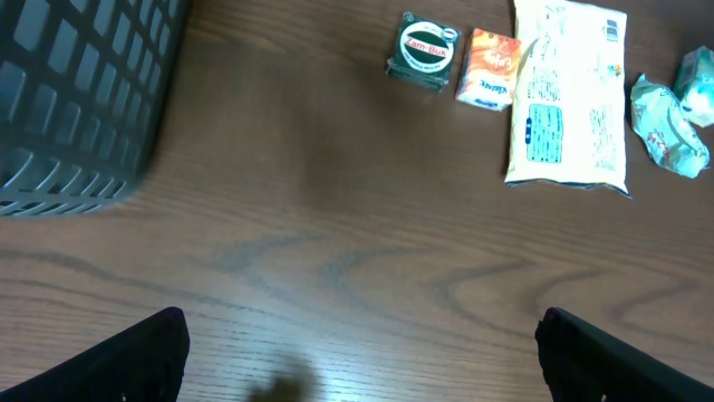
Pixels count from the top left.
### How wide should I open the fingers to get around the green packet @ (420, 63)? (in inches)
About 2.3 in.

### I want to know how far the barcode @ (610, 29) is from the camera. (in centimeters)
About 37.7 cm.

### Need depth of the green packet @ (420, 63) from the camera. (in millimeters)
About 360 mm.

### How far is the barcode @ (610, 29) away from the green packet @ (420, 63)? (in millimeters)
About 209 mm.

